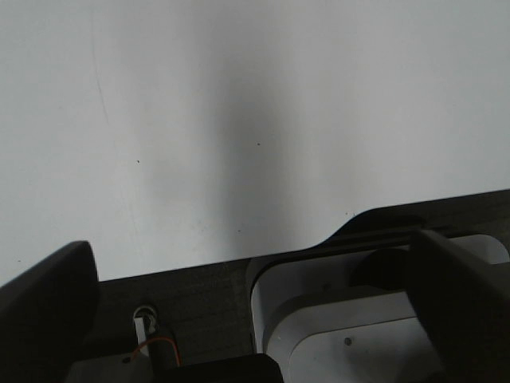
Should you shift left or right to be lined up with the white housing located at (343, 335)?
right
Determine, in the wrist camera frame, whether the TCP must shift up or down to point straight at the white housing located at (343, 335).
down
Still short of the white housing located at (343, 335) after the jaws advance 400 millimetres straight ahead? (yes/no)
no
